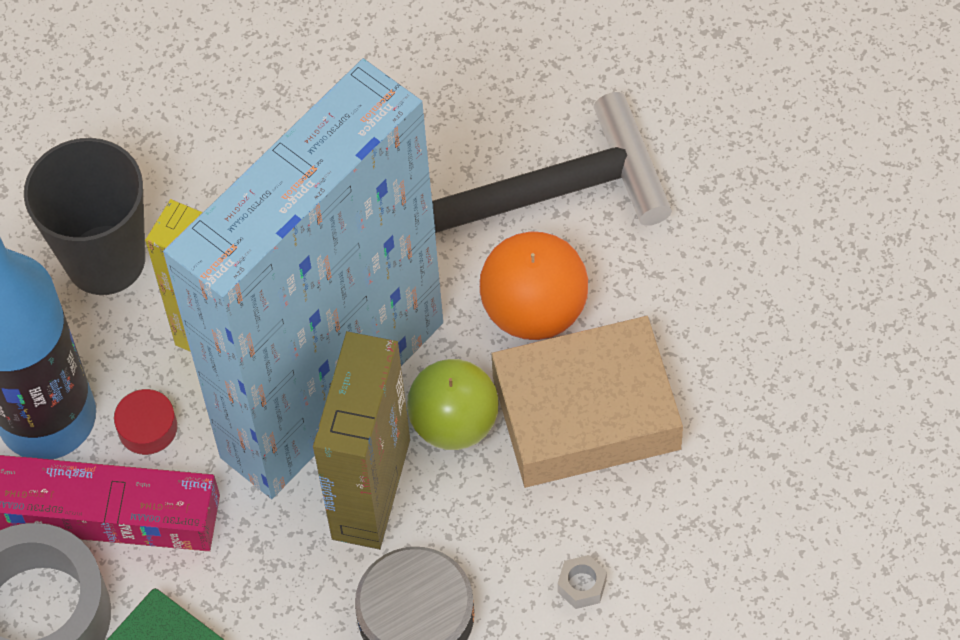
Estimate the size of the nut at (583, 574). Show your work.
True size: about 4.0 cm
Edges: (574, 607), (589, 555)
Size in pixels = sqrt((589 - 574)^2 + (607 - 555)^2) = 54 px
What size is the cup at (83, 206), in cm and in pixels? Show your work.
True size: about 12.3 cm
Edges: (81, 138), (86, 291)
Size in pixels = sqrt((86 - 81)^2 + (291 - 138)^2) = 153 px
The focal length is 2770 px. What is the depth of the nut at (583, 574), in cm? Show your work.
Distance from the camera = focal length * true size / size in pixels = 2770 * 4.0 / 54 = 205.2 cm
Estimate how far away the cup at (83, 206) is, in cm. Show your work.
Distance from the camera = focal length * true size / size in pixels = 2770 * 12.3 / 153 = 222.7 cm
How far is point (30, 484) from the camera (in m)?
2.032
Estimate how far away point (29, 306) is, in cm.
191.2
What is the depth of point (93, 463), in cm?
203.9
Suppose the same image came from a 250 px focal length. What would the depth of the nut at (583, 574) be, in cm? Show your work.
Distance from the camera = focal length * true size / size in pixels = 250 * 4.0 / 54 = 18.5 cm
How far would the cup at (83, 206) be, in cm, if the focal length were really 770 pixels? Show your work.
Distance from the camera = focal length * true size / size in pixels = 770 * 12.3 / 153 = 61.9 cm
